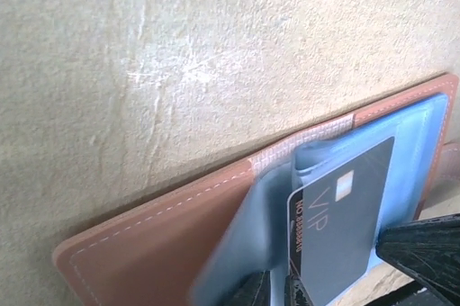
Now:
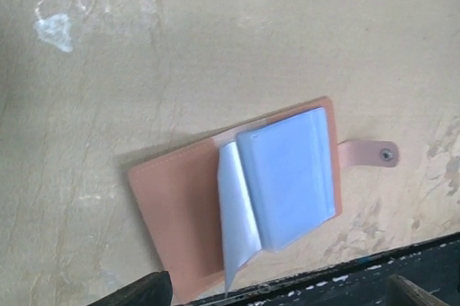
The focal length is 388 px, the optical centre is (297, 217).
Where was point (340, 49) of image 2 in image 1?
out of view
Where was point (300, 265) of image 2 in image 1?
out of view
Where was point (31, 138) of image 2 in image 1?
out of view
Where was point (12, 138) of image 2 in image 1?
out of view
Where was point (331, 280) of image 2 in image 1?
out of view
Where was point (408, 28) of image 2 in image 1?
out of view
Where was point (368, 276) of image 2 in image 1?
[415, 300]
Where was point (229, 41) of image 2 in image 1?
out of view
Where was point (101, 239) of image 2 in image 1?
out of view
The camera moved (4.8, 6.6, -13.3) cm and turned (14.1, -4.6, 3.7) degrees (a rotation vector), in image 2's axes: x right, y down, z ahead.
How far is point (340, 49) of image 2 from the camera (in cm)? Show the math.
In image 1: out of view, so can't triangulate
Depth by eye ≈ 28.7 cm
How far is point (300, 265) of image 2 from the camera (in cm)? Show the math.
In image 1: out of view, so can't triangulate
Depth by eye ≈ 34.5 cm
